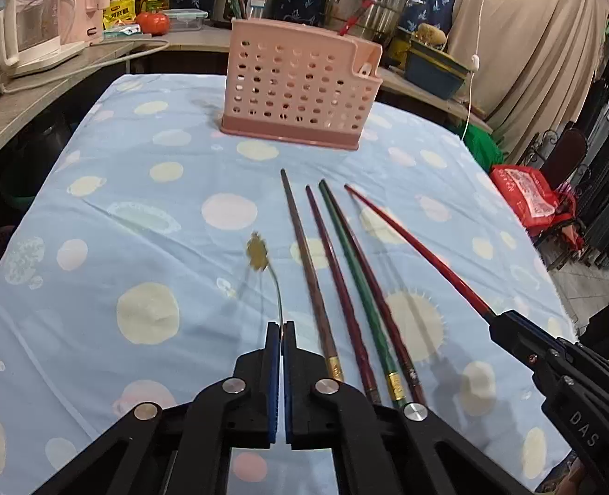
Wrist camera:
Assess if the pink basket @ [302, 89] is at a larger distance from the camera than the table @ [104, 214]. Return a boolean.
True
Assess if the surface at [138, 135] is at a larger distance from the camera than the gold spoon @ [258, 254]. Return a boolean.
True
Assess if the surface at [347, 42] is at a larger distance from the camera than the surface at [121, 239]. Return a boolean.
True
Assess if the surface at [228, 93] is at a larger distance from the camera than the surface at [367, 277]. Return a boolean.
True
